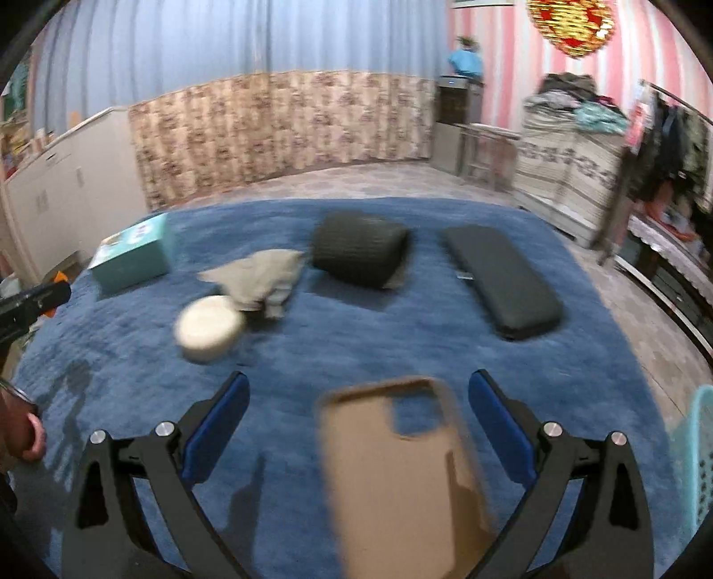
> Where along the depth axis is the spot at column 235, row 315, counting from the camera? A rough figure will do.
Approx. 0.2 metres
> distance camera the spot at column 500, row 93
A rough figure will do.
Approx. 1.8 metres
> Which lies at a shorter distance from the camera: the spot at column 202, row 179 or the spot at column 563, row 229?
The spot at column 563, row 229
> how far between the spot at column 235, row 315 and the spot at column 563, row 229
A rough figure will do.
Approx. 2.1 metres
> depth of the spot at column 227, row 145
A rough figure will do.
Approx. 1.8 metres
